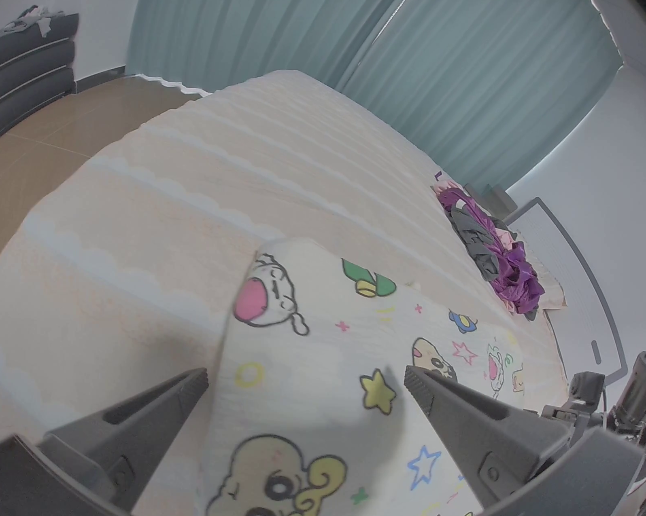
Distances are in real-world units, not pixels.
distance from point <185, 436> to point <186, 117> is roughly 11.9 in
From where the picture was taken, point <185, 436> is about 2.3 in away.
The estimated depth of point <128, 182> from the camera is 4.5 in.
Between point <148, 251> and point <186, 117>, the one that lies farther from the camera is point <186, 117>.
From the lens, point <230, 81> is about 44.3 in away.
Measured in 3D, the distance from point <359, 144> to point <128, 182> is 17.2 in.
